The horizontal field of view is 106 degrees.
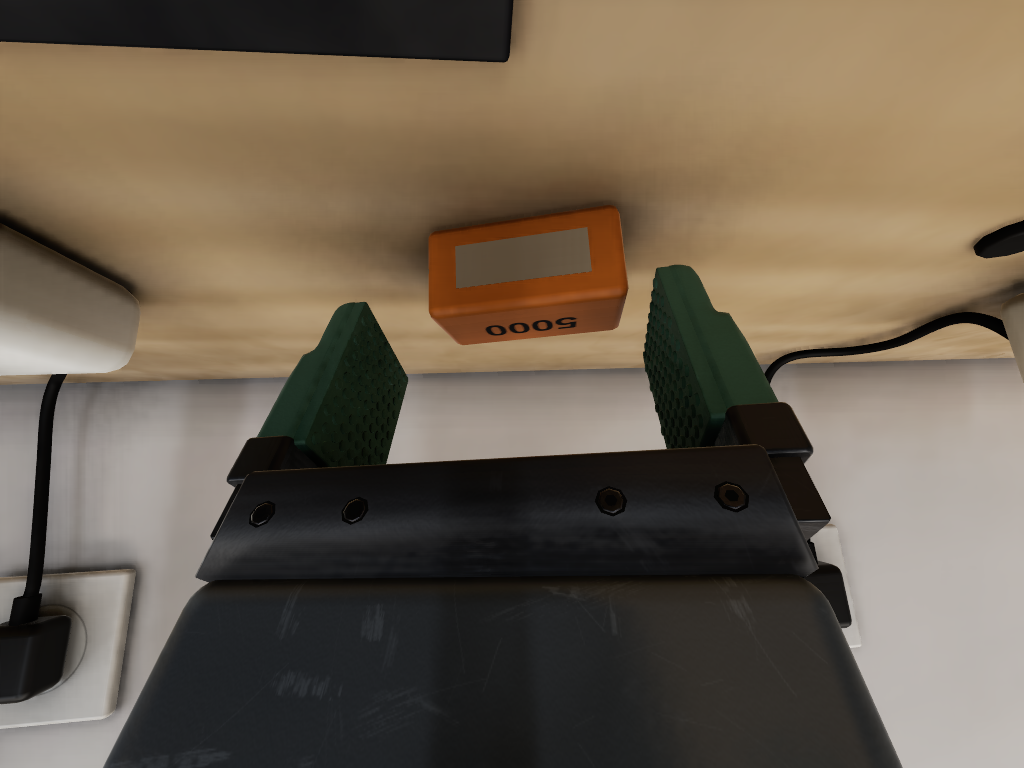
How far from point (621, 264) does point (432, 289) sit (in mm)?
56

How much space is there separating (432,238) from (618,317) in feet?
0.21

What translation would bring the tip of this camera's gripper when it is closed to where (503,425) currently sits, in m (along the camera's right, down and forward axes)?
(-0.007, 0.050, 0.172)

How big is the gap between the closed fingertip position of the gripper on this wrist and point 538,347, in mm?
122

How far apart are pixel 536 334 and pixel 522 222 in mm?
37

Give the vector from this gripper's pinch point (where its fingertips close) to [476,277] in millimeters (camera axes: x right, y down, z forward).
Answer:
(-11, -14, -14)

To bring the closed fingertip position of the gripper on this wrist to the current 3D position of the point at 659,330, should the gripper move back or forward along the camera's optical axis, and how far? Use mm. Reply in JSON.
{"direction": "back", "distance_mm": 22}

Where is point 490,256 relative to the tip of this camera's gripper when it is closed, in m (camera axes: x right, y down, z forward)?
(-0.007, -0.021, -0.013)

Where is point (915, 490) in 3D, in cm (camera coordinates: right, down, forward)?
(32.8, 8.6, 31.7)

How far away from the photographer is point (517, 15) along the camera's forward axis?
6.7 cm

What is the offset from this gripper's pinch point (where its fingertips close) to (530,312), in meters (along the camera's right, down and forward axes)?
(0.005, -0.004, -0.013)

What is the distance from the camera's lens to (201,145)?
0.09m

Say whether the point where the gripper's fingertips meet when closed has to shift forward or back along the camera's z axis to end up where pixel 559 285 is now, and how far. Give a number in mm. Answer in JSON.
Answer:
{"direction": "back", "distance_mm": 18}

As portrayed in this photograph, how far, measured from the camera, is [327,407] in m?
0.10

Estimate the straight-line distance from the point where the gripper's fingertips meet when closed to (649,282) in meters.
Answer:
0.07

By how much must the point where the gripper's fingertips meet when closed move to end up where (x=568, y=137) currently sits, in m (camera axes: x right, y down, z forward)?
(0.013, -0.041, -0.038)

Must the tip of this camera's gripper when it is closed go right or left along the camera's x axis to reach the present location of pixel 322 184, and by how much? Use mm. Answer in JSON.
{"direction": "left", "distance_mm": 51}

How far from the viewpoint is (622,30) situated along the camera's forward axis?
0.07 m

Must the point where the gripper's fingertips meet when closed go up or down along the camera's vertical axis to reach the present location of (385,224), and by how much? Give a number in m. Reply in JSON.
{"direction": "up", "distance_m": 0.032}

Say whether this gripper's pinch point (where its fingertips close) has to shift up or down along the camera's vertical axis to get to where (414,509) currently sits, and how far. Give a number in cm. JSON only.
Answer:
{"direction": "down", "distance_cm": 3.9}
